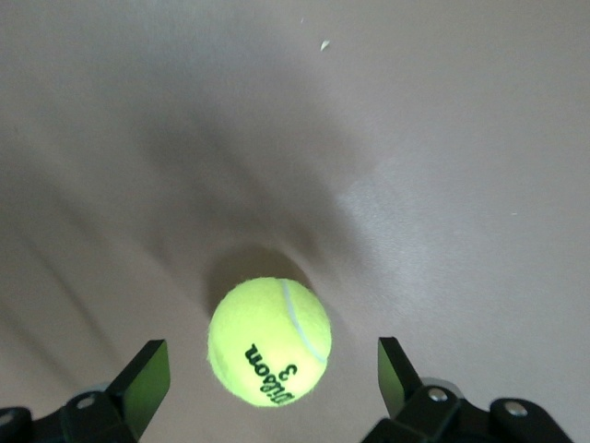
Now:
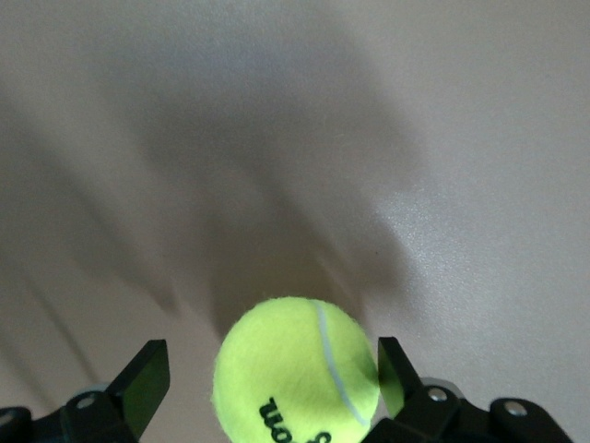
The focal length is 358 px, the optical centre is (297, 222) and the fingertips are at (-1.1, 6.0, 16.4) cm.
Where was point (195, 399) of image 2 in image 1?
[197, 378]
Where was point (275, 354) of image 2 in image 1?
[254, 314]
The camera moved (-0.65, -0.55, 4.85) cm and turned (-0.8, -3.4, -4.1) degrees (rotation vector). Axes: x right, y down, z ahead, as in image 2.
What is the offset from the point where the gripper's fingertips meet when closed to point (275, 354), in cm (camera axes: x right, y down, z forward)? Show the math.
Match in image 1: (254, 314)
Lens distortion: small
Corrected for the turn = (254, 314) rotated by (0.8, 3.4, 4.1) degrees = (269, 306)
Parallax in y = 306 - 354 = -48 px
Pixels from centre = 306 - 222 = 84 px
Depth = (focal length × move down - pixels from centre × move ahead) / parallax = (358 × (-0.55) - 84 × 4.85) / (-48) = (-196.9 - 407.4) / (-48) = -604.3 / (-48) = 12.6 cm
Right of the camera = (x - centre x) × depth / focal length = (275 - 297) × 12.6 / 358 = -0.8 cm
Down from the camera = (y - centre y) × depth / focal length = (354 - 222) × 12.6 / 358 = 4.6 cm
From the fingertips = (right, down, depth) - fingertips = (-0.8, 4.6, 12.6) - (-1.1, 6.0, 16.4) = (0.3, -1.4, -3.8) cm
If I closed now, would that point be between the fingertips? maybe
